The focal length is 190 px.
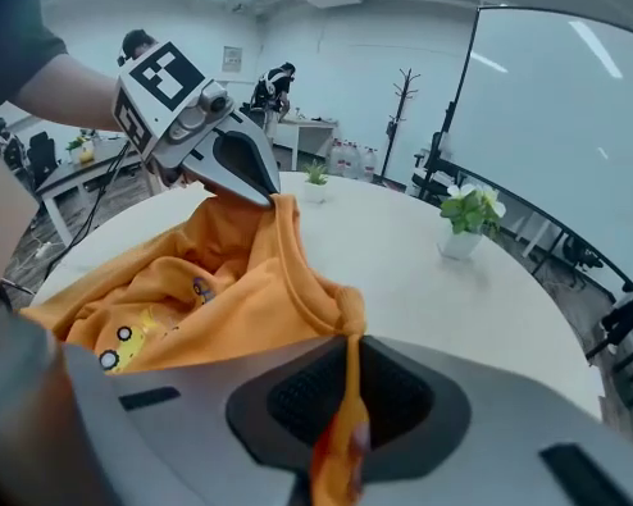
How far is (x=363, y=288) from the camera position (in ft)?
0.85

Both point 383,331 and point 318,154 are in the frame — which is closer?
point 383,331

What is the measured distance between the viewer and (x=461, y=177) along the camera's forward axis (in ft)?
5.67

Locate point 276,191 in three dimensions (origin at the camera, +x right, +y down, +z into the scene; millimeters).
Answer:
(-47, -70, 217)

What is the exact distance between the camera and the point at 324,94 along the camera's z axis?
285.4 centimetres

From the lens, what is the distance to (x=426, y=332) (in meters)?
0.21

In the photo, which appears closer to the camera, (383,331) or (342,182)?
(383,331)

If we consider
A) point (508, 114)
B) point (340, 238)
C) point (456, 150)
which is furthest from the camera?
point (456, 150)

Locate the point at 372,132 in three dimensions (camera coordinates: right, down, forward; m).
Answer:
(0.818, -1.906, 2.632)

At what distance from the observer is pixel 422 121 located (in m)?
2.08

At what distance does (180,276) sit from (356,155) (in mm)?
3095

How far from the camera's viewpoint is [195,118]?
159mm

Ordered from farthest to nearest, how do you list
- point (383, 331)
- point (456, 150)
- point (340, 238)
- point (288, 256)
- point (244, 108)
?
point (244, 108) > point (456, 150) > point (340, 238) > point (383, 331) > point (288, 256)

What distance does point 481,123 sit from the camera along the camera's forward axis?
22.72 inches

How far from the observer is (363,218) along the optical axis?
0.41 meters

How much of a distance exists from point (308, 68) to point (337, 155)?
198.7 cm

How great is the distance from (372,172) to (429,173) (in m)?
2.07

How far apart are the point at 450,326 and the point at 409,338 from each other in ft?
0.23

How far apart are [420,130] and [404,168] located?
2.037 feet

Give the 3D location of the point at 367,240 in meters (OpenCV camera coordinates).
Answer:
(0.095, -0.024, 0.353)

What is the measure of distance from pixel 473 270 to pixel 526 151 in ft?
2.32

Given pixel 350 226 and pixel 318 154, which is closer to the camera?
pixel 350 226

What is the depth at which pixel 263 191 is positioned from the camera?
210mm
